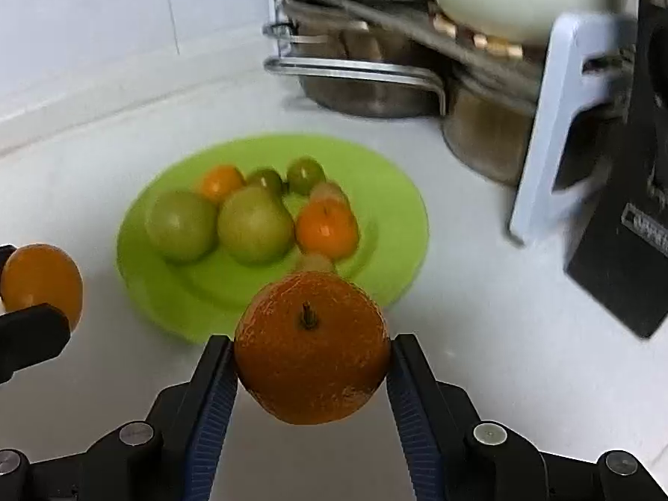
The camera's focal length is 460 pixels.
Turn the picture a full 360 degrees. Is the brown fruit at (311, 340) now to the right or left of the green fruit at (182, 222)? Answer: right
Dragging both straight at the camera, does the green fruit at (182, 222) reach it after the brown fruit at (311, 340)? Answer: yes
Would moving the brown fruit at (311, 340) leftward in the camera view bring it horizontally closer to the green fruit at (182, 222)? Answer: yes
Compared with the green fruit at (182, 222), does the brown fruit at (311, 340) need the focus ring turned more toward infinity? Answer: no
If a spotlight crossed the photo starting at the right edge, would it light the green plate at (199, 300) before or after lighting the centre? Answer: after
